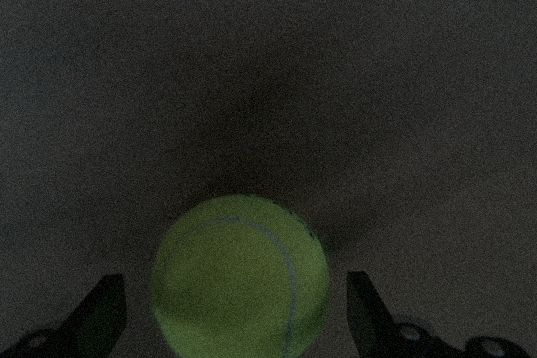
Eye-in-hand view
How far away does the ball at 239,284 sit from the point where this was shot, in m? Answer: Approx. 0.121 meters
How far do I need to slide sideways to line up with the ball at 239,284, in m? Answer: 0.003 meters right
